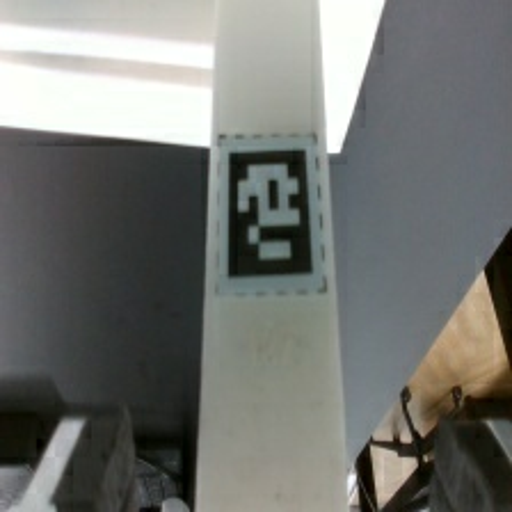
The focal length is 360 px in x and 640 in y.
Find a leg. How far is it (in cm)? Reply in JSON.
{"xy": [270, 344], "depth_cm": 8.6}
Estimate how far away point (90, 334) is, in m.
0.305
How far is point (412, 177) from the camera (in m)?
0.237
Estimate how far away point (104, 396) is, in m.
0.363
